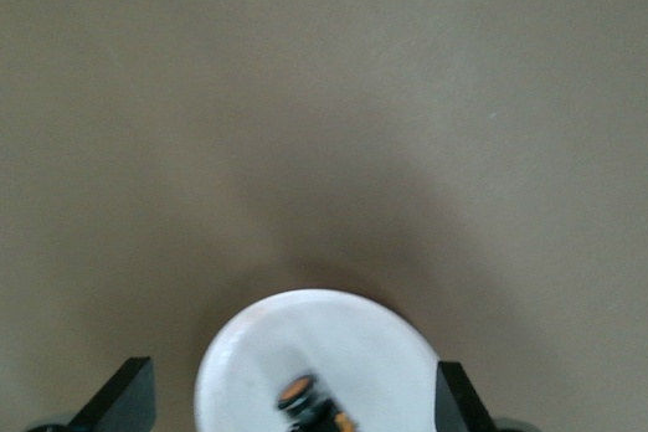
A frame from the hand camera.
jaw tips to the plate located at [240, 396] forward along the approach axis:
185 mm
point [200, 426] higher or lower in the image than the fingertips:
Lower
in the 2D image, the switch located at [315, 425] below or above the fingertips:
Below
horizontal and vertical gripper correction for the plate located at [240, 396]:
Left by 56 mm and down by 112 mm
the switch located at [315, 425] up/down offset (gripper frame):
Down by 113 mm
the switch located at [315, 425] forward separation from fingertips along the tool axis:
149 mm
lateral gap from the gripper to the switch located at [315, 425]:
Right by 2 mm
